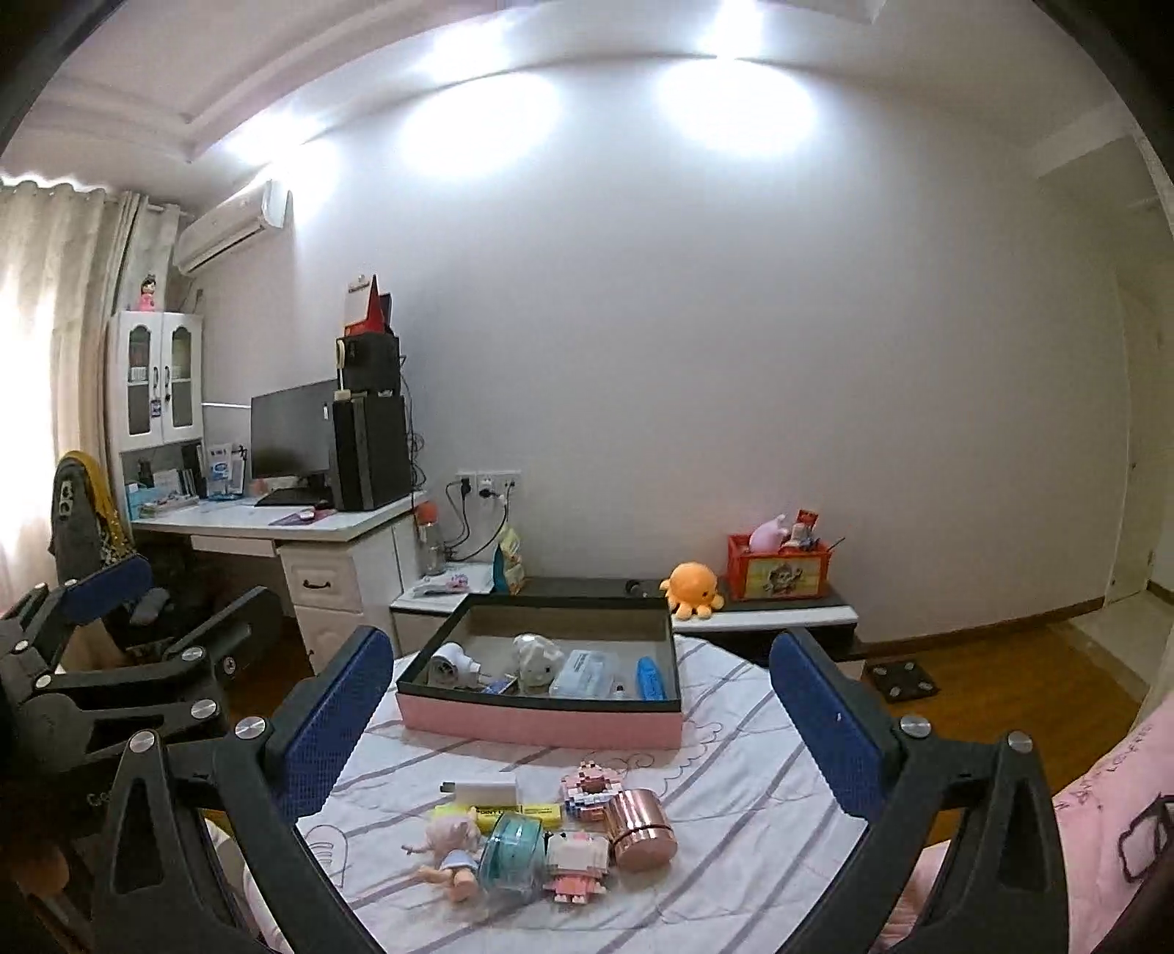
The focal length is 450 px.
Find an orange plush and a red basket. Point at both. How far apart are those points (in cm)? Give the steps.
Orange plush: pixel (690, 591), depth ≈ 126.8 cm
Red basket: pixel (789, 574), depth ≈ 130.3 cm
Gap in the image plane ≈ 33.8 cm
Depth gap = 130.3 - 126.8 = 3.5 cm
Total distance = sqrt(gap in the image plane^2 + depth gap^2) = sqrt(33.8^2 + 3.5^2) = 34.0 cm
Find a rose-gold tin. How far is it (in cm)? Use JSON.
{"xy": [642, 836], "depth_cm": 23.8}
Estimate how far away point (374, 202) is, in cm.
144.4
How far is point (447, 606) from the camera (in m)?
1.31
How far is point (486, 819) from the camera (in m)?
0.28
